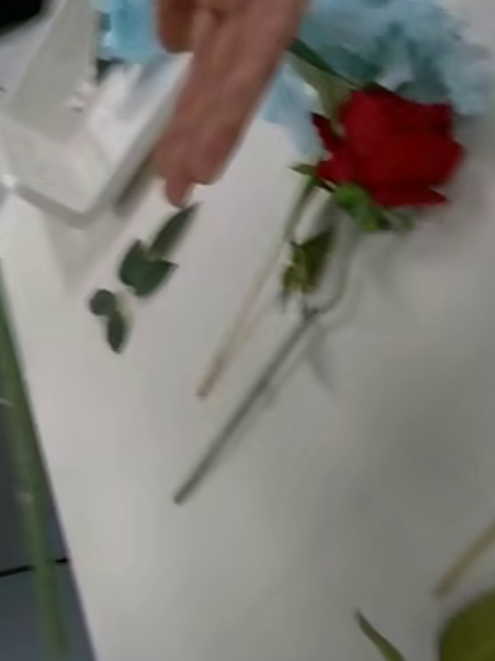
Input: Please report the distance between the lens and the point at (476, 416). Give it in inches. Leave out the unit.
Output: 14
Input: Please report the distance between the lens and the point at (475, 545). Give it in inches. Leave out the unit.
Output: 13
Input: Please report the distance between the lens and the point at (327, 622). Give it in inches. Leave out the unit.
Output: 14
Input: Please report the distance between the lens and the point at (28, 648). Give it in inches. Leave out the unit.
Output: 75
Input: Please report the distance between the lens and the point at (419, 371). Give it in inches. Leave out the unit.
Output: 15
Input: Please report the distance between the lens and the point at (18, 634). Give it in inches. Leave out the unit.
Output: 78
